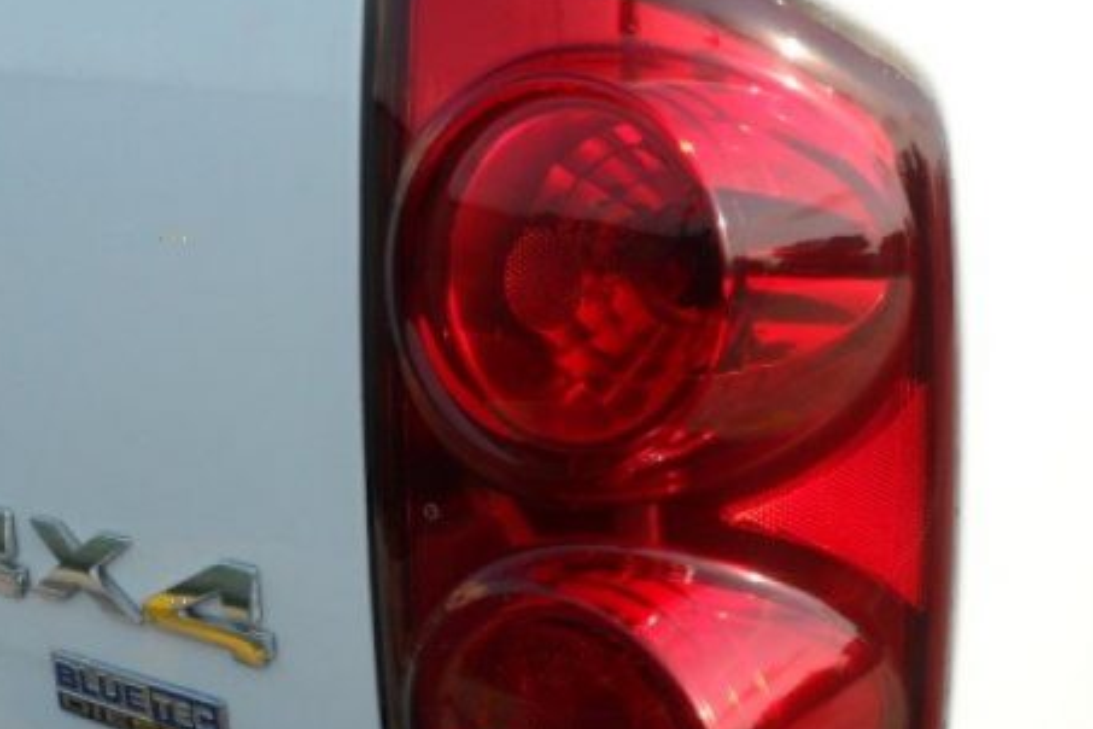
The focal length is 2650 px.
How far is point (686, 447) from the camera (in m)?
1.135
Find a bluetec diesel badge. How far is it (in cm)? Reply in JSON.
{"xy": [143, 708], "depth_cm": 128.9}
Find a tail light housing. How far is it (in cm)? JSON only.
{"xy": [650, 462], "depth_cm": 113.7}
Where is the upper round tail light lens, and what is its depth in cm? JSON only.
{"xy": [645, 269], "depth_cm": 111.3}
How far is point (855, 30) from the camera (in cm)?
111.7
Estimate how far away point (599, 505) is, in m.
1.152
